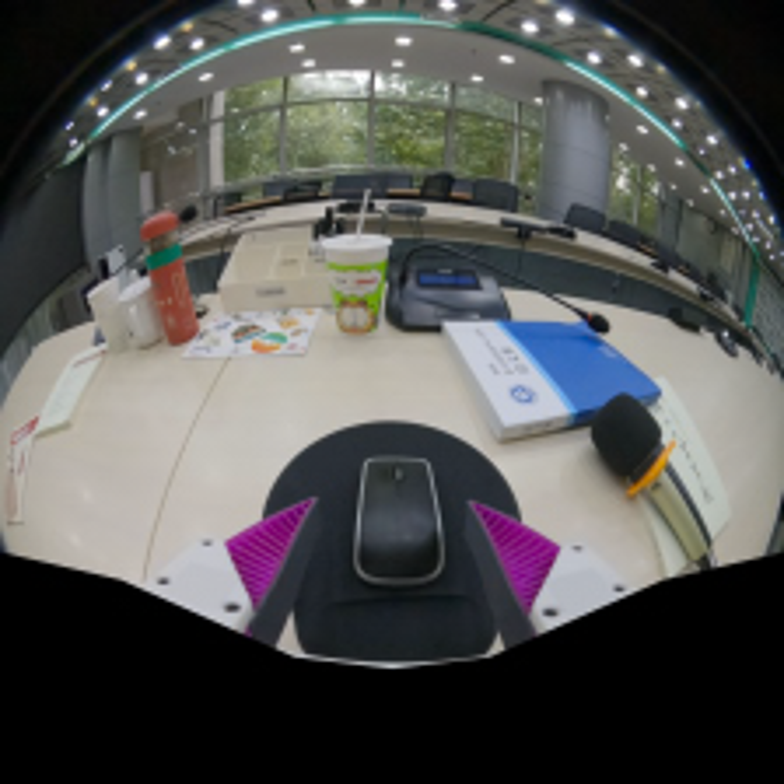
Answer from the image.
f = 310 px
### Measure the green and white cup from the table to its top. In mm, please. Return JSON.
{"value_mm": 135}

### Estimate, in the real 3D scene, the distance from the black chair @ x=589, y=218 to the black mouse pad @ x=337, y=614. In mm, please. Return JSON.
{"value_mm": 3818}

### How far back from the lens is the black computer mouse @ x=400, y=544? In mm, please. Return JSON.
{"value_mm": 189}

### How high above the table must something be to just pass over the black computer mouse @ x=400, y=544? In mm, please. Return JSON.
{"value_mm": 28}

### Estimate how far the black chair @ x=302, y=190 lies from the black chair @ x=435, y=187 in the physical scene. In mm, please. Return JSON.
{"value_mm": 1190}

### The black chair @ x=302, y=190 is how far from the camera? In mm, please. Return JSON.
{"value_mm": 2209}

